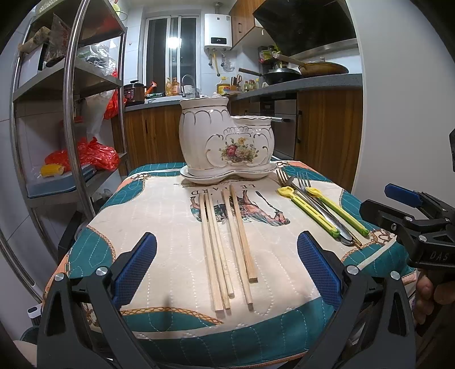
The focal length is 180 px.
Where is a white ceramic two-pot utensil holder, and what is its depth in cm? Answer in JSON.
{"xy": [220, 145], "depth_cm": 27.5}
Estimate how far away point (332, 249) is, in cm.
14.9
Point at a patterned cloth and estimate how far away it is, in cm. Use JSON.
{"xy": [173, 317], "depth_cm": 9.6}
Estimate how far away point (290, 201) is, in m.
0.249
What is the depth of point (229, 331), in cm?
9.0
